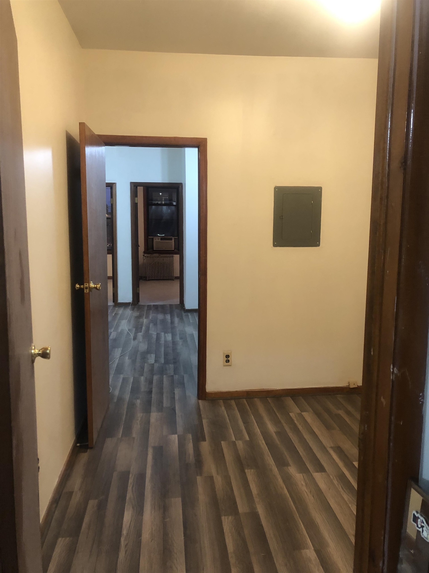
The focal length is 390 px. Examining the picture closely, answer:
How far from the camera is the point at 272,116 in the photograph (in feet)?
9.59

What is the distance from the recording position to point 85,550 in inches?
65.6

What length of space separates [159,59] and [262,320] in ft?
6.89

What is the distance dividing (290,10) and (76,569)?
9.76 ft

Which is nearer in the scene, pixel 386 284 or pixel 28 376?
pixel 386 284

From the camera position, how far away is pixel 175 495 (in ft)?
6.65

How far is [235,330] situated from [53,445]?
5.23 ft

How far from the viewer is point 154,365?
3.87 metres

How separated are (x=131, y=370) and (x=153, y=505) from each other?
1.88m

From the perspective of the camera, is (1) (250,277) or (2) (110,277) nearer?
(1) (250,277)

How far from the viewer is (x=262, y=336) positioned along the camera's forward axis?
317cm

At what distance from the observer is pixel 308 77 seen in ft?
9.55

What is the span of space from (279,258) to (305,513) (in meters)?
1.79

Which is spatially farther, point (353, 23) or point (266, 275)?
point (266, 275)

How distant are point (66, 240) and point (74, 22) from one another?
134 cm

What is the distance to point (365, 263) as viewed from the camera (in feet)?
10.5

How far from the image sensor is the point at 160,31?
247 cm

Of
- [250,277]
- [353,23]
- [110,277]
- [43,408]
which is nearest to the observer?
[43,408]

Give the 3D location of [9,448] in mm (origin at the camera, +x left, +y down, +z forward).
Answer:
(495, 391, 933)

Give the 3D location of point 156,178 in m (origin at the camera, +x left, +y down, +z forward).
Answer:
(0.98, -1.83, 6.55)

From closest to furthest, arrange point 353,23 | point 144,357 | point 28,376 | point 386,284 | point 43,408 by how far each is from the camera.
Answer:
point 386,284, point 28,376, point 43,408, point 353,23, point 144,357

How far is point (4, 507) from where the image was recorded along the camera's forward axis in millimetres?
932

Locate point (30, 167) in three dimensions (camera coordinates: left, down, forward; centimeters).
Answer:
(77, -50, 162)
